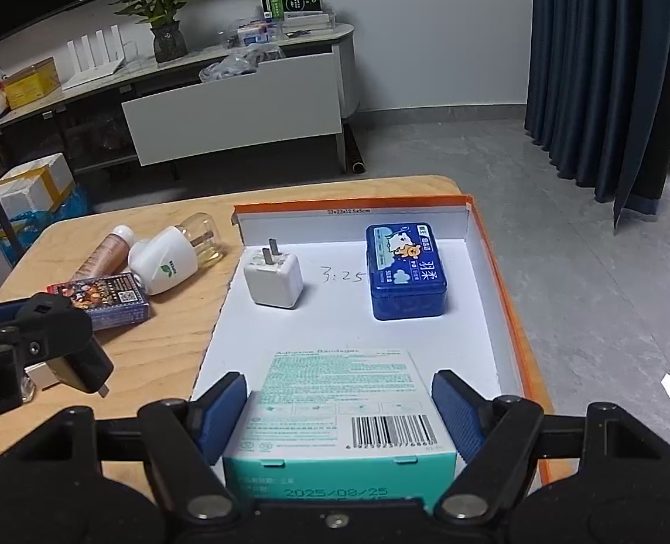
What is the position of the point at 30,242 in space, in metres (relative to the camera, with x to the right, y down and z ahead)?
(-0.910, -0.091, 1.072)

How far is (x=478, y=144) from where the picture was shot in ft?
4.981

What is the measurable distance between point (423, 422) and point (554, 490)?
58mm

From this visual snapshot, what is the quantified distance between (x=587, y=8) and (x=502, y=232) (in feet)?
2.375

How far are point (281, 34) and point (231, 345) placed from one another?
45.71 inches

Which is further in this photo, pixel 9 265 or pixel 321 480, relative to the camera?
pixel 9 265

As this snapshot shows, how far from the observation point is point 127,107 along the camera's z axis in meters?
1.076

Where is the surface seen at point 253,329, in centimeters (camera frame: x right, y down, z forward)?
(-6.8, 4.8, 35.9)

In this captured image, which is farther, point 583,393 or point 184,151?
point 184,151

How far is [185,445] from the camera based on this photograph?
0.244ft

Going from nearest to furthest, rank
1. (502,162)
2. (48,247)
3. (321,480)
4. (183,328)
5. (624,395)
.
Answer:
(321,480), (183,328), (48,247), (624,395), (502,162)

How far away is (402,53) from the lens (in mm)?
1505

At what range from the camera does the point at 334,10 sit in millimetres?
1386

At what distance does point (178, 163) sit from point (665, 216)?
5.768 ft

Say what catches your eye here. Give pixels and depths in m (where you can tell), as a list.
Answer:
- teal-and-white bandage box (339,404)
- white charger (273,282): 0.355 m

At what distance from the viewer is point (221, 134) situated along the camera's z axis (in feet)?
3.840

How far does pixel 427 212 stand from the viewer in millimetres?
409

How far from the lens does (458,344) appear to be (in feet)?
1.064
